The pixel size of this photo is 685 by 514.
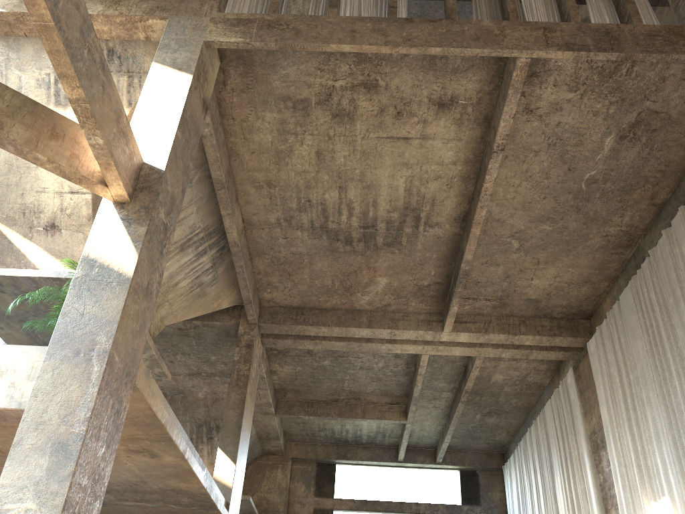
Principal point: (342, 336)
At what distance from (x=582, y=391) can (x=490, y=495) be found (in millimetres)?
8347

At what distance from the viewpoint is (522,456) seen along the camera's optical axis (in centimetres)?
1917

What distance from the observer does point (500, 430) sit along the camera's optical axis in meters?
20.4

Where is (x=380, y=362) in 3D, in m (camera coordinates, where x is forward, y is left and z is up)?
(16.81, -1.08, -0.74)

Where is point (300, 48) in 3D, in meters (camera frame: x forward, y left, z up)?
(8.19, 0.59, 4.01)

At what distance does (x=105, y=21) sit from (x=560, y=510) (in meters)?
14.7

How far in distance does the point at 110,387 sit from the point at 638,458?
10.0 m

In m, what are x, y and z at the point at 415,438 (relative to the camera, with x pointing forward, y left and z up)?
(21.44, -2.67, -3.70)

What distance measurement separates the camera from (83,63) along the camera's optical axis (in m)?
5.34

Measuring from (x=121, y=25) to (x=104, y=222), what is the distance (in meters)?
4.07

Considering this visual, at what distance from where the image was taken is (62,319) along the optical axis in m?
5.73

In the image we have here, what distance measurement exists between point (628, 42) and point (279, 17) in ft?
16.1

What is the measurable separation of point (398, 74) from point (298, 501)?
16286 millimetres

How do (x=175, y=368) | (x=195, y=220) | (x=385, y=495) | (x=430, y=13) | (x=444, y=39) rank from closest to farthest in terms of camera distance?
(x=444, y=39) < (x=195, y=220) < (x=430, y=13) < (x=175, y=368) < (x=385, y=495)

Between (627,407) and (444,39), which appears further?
(627,407)

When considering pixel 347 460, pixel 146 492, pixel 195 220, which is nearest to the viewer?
pixel 146 492

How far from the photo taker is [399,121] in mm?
9813

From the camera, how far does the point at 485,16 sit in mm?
9037

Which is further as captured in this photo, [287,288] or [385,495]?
[385,495]

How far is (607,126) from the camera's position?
31.8 ft

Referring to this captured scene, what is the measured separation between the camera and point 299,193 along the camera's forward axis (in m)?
11.3

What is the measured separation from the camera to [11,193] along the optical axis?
910cm

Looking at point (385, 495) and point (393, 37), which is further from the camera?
point (385, 495)
